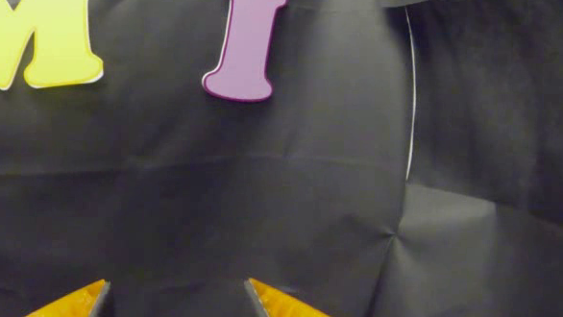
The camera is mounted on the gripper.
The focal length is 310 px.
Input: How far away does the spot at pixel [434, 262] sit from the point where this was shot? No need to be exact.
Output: 22 inches, roughly.
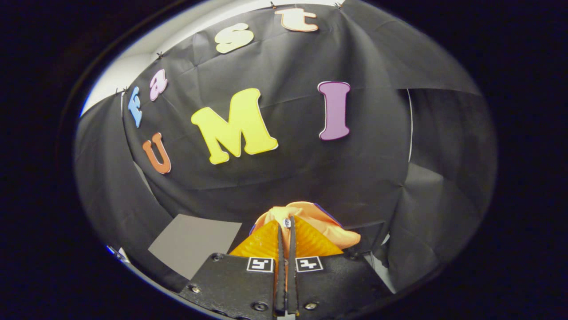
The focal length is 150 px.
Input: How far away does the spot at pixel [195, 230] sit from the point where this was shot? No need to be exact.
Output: 16 inches, roughly.
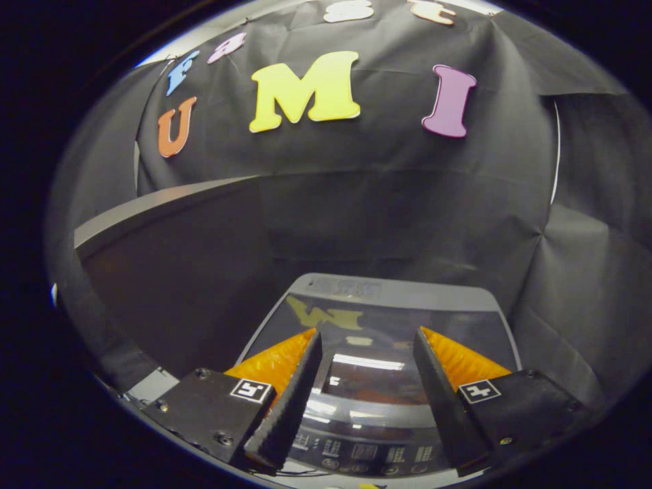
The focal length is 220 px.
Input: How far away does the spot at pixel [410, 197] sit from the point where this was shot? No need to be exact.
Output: 26 inches, roughly.
